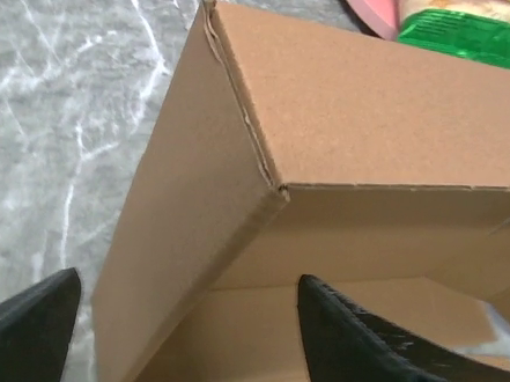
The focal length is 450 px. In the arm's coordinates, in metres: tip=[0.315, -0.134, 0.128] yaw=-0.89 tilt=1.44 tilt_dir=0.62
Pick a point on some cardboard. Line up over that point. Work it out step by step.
Cardboard: at (382, 168)
Spot straight below the gripper: (186, 283)
Offset right in the image ≈ 0.020 m
Offset up in the image ≈ 0.001 m
Image right, in the arm's axes = (cos(yaw), sin(yaw)) = (cos(-0.89), sin(-0.89)) = (0.629, -0.777)
Image up, in the arm's axes = (-sin(yaw), cos(yaw)) = (0.777, 0.629)
Move = offset right × image right + offset up × image up = 0.020 × (0.629, -0.777) + 0.001 × (0.777, 0.629) = (0.013, -0.015) m
Target = tip + move = (0.315, -0.134) + (0.013, -0.015) = (0.328, -0.149) m
Length of the move = √(0.013² + (-0.015)²) = 0.01985 m
Lined up already (within 0.02 m)? 0.01985 < 0.02, so yes
